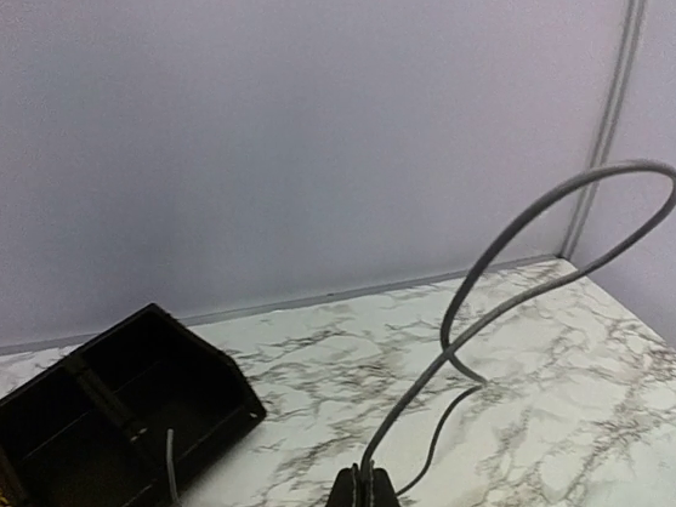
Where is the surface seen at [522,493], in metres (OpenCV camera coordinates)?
(0.186, 0.244, 0.338)

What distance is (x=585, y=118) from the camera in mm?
648

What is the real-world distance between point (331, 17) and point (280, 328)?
39.9cm

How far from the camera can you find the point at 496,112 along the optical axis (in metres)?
0.574

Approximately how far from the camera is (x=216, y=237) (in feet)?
1.701

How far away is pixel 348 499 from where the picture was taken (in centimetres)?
7.4

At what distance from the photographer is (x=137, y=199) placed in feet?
1.488

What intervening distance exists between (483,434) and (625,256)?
1.745 ft

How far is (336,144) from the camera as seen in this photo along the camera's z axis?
515 mm

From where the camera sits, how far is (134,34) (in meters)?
0.361

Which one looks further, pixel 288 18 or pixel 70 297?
pixel 70 297

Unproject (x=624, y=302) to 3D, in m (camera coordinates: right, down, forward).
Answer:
(0.579, 0.094, 0.685)

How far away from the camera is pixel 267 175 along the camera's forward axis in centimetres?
50.3

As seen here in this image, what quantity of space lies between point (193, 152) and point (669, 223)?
2.571 ft

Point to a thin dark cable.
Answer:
(506,235)

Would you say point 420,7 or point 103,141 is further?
point 420,7

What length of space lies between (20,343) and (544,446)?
714 mm

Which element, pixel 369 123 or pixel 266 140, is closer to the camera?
pixel 266 140
